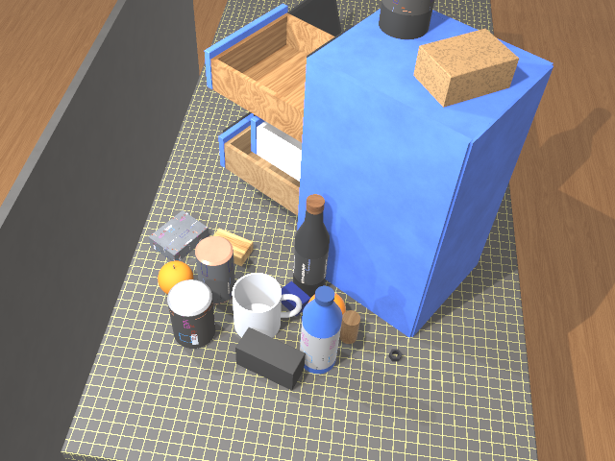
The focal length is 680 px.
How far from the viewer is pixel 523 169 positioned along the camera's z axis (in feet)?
8.20

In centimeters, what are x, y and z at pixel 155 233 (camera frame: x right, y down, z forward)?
(-29.5, 0.7, 130.6)

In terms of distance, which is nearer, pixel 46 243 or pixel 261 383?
pixel 261 383

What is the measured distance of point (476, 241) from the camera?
1207mm

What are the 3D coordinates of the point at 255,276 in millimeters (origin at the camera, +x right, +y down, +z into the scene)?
(-91, 79, 1178)

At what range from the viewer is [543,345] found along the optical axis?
6.610 feet

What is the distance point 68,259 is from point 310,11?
31.38 inches

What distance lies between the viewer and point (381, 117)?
0.94 meters

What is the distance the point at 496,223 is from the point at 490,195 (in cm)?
31.7

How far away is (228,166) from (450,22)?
501 mm

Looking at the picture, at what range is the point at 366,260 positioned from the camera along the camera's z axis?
3.819 feet

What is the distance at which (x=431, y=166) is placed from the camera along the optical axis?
932 mm

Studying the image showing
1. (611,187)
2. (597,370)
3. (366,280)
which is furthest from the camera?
(611,187)

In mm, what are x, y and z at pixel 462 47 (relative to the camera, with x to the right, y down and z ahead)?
(207, -245, 917)

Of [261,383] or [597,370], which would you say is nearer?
[261,383]

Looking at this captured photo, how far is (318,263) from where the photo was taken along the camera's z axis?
3.892 feet

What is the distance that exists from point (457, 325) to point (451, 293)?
0.07 meters

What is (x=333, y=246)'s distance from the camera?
120.5 centimetres

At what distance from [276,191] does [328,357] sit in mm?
326

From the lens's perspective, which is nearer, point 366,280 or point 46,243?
point 366,280

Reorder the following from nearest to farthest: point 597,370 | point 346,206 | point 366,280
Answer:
point 346,206
point 366,280
point 597,370

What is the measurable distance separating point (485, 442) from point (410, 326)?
0.22 metres

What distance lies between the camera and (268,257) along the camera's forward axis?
1317 millimetres
